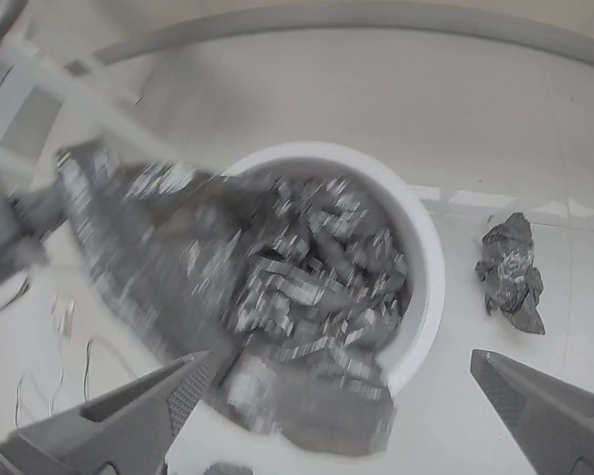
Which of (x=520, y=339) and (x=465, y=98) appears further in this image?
(x=465, y=98)

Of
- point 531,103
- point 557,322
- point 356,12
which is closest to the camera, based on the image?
point 557,322

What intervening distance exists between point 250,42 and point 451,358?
2.725ft

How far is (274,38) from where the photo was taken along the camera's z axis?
23.15 inches

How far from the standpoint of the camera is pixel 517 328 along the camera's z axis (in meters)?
0.301

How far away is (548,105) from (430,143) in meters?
0.301

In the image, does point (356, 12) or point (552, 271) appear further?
point (356, 12)

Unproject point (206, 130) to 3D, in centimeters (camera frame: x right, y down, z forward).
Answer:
(-21.0, -23.8, 58.1)

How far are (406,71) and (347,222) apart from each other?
0.461 m

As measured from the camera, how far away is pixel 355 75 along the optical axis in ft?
1.661

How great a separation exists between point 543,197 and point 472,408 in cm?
39.4

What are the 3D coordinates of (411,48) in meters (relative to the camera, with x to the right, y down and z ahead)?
(0.244, -0.419, 0.483)

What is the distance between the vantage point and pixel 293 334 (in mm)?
215

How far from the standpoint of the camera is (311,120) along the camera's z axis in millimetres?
512

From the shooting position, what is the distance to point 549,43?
1.205 ft

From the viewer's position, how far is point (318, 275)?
23.2 centimetres

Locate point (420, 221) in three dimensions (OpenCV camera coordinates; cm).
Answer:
(9.5, -1.2, 19.4)

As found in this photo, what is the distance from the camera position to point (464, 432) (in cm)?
34.3

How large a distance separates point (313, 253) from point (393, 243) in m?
0.071

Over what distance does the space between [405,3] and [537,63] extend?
34.5 cm

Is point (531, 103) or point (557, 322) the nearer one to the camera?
point (557, 322)

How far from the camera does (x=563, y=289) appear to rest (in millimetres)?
330

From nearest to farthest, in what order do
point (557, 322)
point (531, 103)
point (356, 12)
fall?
1. point (557, 322)
2. point (531, 103)
3. point (356, 12)
